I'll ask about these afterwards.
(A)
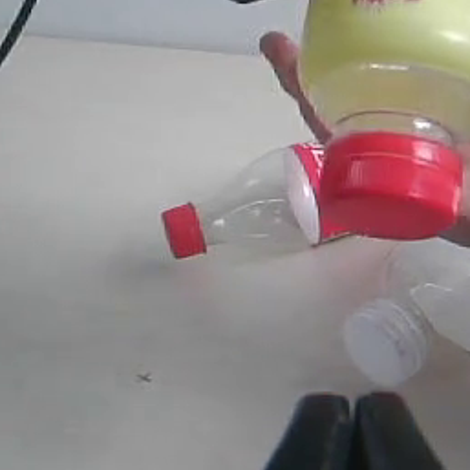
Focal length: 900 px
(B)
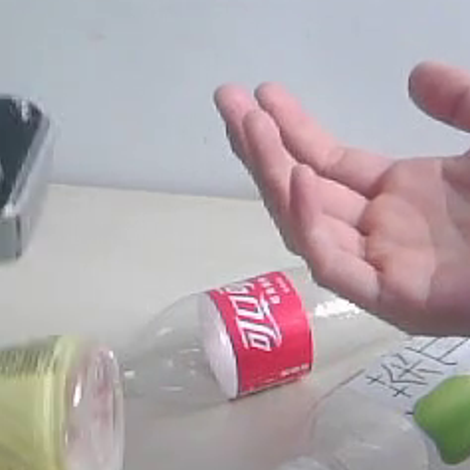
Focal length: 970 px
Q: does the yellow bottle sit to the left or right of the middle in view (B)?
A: left
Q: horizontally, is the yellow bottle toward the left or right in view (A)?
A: right
